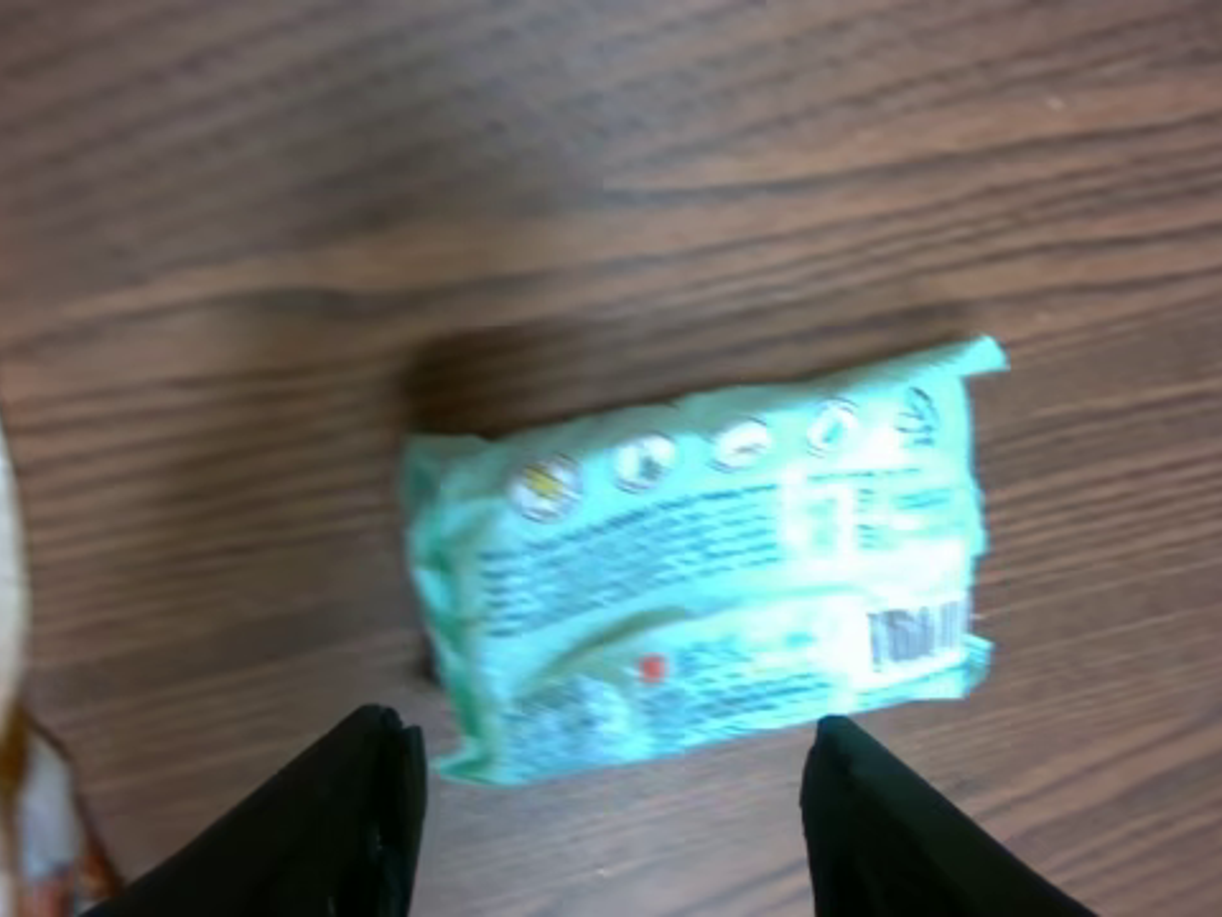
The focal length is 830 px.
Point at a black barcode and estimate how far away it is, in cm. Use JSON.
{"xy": [917, 635], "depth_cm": 17.1}
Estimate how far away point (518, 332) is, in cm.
16.7
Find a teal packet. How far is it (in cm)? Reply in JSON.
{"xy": [696, 556], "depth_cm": 15.9}
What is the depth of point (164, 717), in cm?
18.0
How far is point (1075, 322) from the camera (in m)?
0.182
